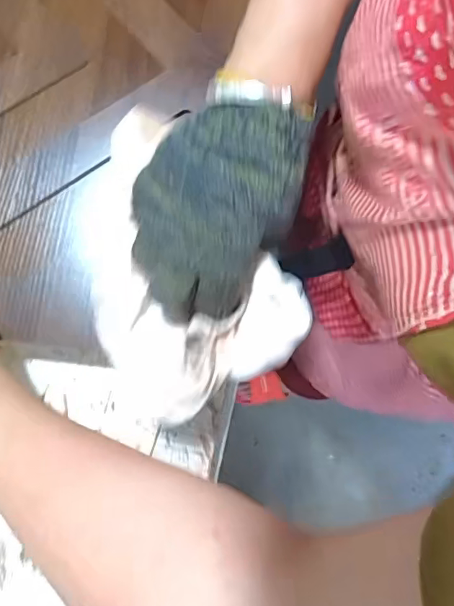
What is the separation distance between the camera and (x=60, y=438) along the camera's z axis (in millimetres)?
257

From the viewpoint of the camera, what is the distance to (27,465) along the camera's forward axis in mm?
245

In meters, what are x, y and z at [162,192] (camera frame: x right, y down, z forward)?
(-0.035, -0.064, 0.267)

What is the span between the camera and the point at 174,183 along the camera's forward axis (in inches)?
10.44

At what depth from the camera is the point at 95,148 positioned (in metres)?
0.36

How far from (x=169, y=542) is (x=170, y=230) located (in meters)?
0.14

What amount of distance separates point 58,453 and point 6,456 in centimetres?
2.6

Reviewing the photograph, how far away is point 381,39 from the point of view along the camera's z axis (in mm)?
188

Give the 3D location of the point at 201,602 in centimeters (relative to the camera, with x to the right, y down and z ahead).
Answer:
(-0.9, 9.6, 19.1)

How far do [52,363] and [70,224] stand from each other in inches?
4.07

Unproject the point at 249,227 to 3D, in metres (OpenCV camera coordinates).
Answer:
(0.012, -0.045, 0.271)

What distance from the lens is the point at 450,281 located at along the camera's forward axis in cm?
19.4

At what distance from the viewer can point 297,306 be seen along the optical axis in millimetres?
297

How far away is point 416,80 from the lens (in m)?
0.17

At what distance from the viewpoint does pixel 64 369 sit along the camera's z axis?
38.4 cm

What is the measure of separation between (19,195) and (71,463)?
20.3cm
